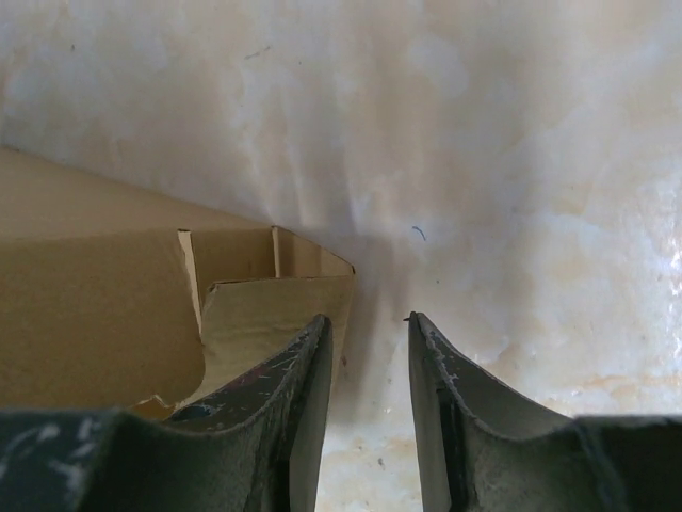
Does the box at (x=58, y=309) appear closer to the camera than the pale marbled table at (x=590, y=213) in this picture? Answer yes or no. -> Yes.
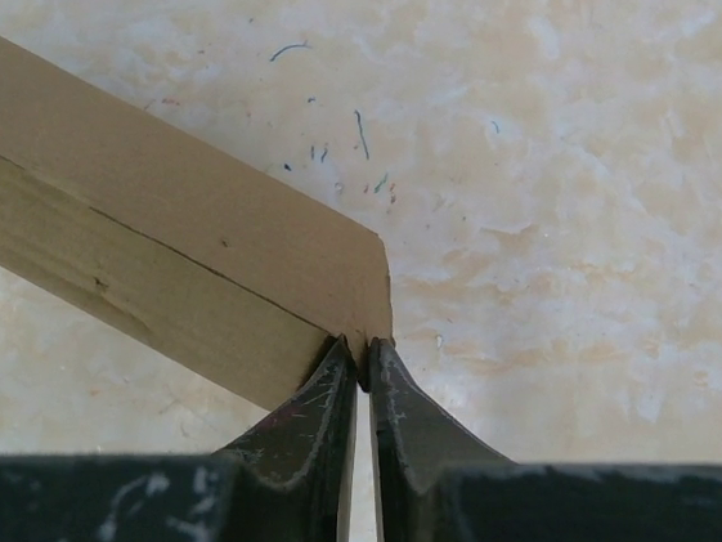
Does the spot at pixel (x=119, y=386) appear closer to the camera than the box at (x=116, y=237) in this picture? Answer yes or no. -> No.
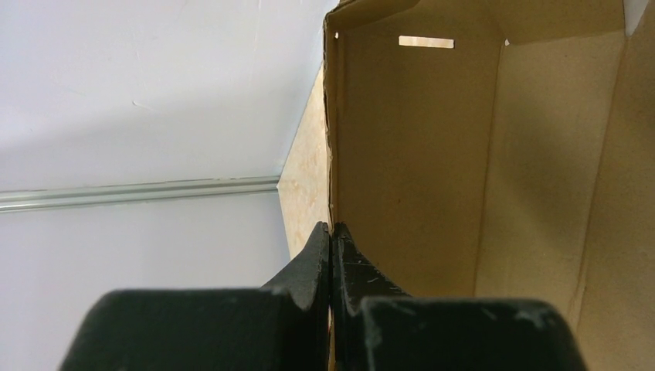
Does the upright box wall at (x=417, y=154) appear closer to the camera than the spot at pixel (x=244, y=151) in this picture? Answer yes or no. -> Yes.
